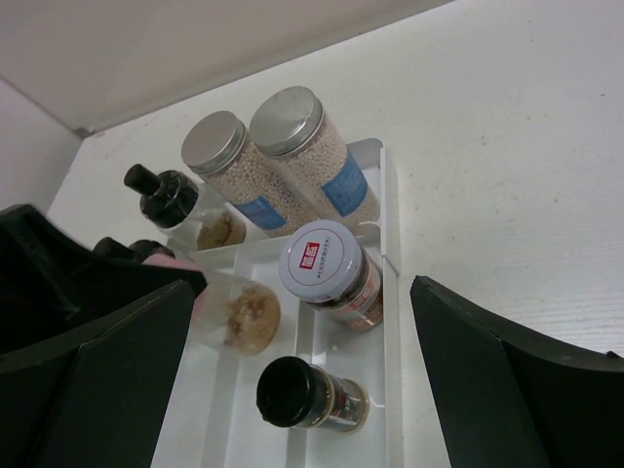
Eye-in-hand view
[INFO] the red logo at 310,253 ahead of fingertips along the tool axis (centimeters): 9.0
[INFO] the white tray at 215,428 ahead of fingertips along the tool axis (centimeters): 0.7
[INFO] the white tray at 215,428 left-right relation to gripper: left
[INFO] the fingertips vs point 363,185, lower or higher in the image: lower
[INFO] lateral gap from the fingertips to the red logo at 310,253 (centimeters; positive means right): +0.3
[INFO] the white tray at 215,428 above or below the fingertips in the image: below
